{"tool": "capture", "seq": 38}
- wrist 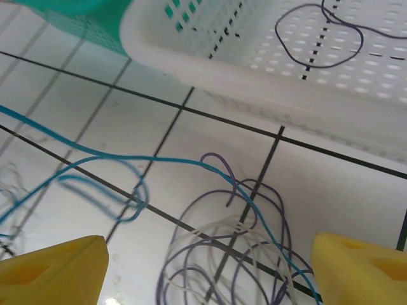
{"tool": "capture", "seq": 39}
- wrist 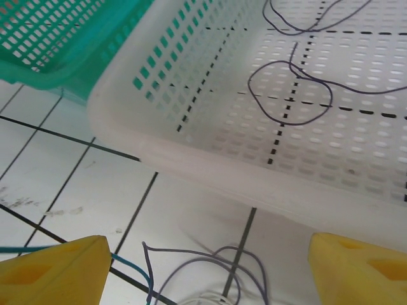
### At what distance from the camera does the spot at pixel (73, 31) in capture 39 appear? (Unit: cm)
38.9 centimetres

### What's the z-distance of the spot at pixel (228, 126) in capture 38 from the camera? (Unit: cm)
22.9 centimetres

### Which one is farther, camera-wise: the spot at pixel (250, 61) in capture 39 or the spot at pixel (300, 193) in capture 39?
The spot at pixel (250, 61) in capture 39

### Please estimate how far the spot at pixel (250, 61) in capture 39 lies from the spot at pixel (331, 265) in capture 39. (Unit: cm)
23.9 centimetres

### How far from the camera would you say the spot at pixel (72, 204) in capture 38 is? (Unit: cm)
24.4 centimetres

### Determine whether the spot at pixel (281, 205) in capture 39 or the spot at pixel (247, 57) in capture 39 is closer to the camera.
The spot at pixel (281, 205) in capture 39

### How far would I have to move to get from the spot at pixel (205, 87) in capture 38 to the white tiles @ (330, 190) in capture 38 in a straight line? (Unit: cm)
12.5 centimetres

